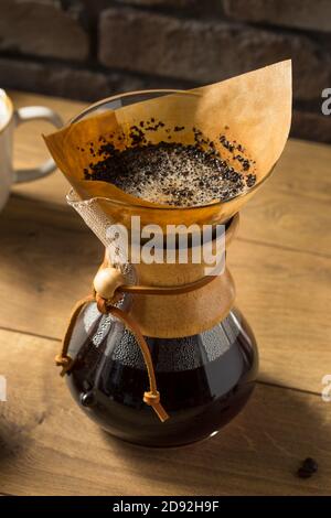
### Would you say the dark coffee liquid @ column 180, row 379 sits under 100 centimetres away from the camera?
Yep.

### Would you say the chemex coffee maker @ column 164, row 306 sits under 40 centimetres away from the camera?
Nope.

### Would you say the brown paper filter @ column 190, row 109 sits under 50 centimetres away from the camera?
Nope.

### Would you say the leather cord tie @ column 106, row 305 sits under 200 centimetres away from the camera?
Yep.

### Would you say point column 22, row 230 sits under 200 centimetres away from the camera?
Yep.

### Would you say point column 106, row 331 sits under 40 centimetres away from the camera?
Nope.

